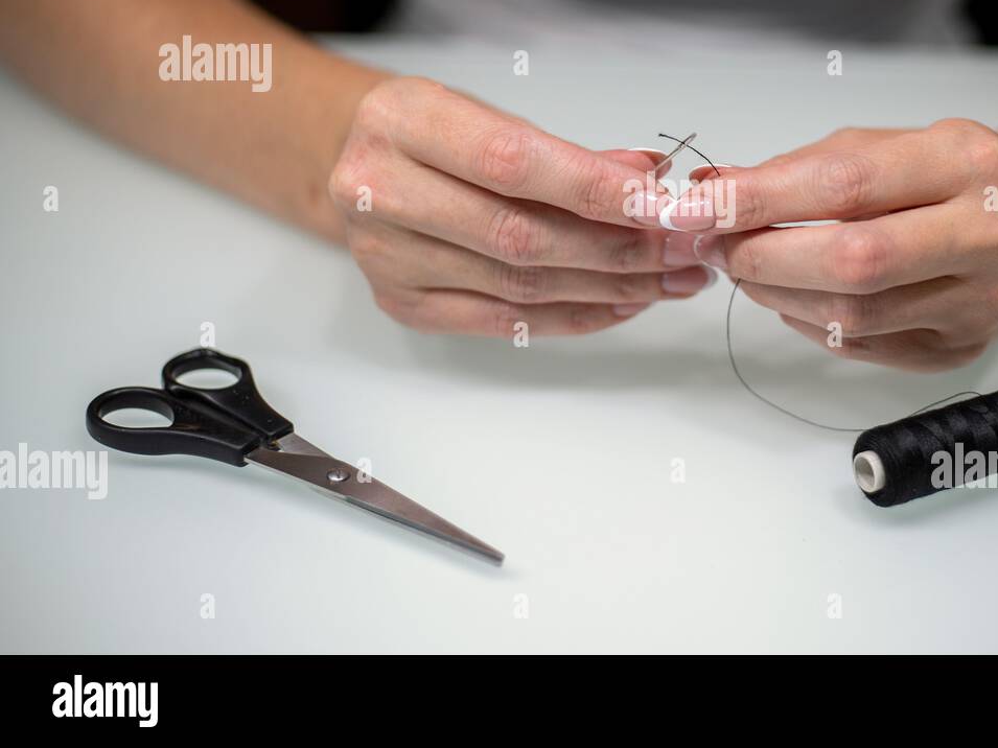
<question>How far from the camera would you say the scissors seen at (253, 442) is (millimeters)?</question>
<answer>496 millimeters.</answer>
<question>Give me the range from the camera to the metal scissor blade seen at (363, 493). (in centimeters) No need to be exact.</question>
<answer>48 centimeters.</answer>
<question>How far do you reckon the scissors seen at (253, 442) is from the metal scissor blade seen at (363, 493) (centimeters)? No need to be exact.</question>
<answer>4 centimeters.</answer>
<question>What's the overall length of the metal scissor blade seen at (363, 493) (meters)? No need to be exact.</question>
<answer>0.07 meters.</answer>
